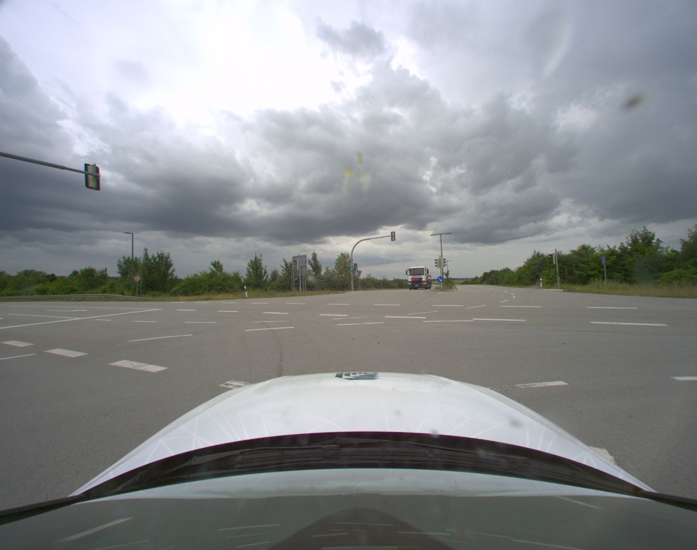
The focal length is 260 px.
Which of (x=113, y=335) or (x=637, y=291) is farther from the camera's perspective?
(x=637, y=291)

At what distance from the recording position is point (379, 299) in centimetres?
1729

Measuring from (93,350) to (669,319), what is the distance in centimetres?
1497

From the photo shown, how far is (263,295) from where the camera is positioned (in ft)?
78.3

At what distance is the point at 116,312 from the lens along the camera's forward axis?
1518 centimetres

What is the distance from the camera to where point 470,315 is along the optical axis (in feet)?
30.3

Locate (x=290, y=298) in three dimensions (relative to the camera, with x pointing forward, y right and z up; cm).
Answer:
(2094, -505, -196)

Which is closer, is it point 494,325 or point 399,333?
point 399,333

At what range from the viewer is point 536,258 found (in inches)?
1420

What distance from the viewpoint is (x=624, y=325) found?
6.64 metres

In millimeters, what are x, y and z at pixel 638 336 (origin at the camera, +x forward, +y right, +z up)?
(5544, 6059, -1334)

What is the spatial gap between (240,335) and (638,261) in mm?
32413

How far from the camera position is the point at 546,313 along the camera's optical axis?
9.06 metres

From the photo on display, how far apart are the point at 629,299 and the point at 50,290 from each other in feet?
224

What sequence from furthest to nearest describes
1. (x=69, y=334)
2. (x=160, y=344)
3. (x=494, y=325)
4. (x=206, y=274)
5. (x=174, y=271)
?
(x=174, y=271)
(x=206, y=274)
(x=69, y=334)
(x=494, y=325)
(x=160, y=344)

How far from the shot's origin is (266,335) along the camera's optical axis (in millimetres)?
6998

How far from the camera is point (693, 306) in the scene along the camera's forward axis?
31.4 ft

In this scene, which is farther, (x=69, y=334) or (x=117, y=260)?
(x=117, y=260)

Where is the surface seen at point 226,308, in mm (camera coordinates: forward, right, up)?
(14738, -7197, -1966)

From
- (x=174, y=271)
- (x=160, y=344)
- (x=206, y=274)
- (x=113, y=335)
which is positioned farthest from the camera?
(x=174, y=271)

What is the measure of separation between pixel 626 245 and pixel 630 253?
1.02 meters

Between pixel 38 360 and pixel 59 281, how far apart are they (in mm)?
60336

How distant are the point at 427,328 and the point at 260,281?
2982 cm
